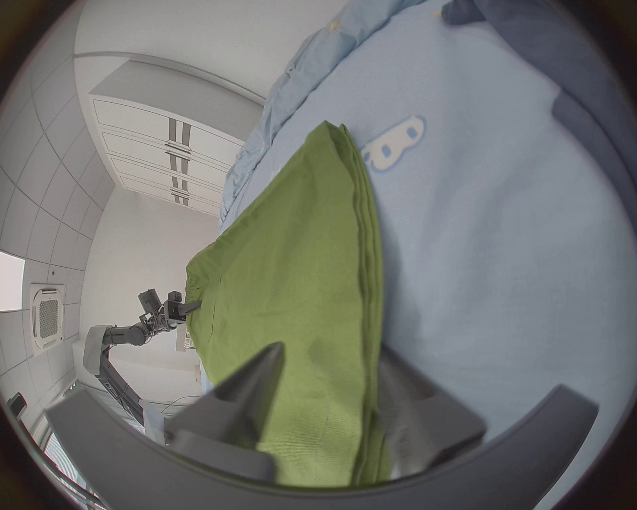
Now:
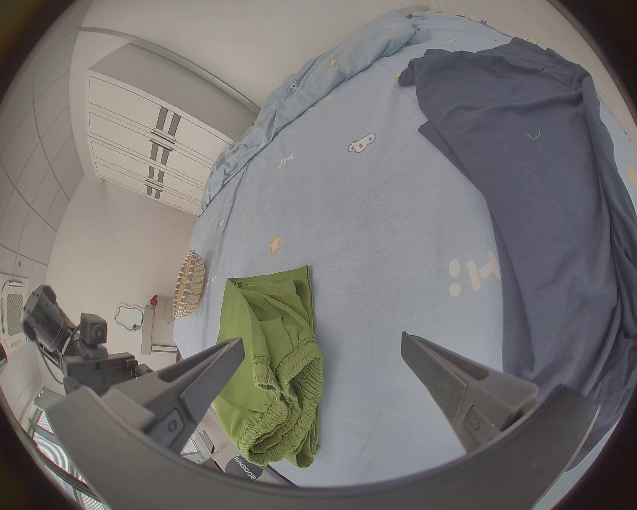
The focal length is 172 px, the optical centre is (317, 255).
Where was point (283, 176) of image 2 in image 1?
hidden
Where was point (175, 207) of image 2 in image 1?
[204, 212]
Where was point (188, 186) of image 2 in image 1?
[213, 192]
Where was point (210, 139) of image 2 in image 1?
[225, 144]
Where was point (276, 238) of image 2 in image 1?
hidden
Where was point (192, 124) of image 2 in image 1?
[204, 131]
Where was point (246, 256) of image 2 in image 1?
hidden
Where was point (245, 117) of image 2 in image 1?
[261, 116]
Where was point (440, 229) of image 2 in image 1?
out of view
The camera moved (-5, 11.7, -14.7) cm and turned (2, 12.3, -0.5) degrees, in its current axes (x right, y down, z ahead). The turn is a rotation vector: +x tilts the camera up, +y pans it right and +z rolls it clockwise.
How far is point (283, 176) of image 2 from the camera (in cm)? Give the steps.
In image 1: hidden, so can't triangulate
Depth ≈ 39.2 cm
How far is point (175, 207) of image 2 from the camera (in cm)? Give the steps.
In image 1: (204, 212)
Lens distortion: too large to triangulate
Depth ≈ 196.5 cm
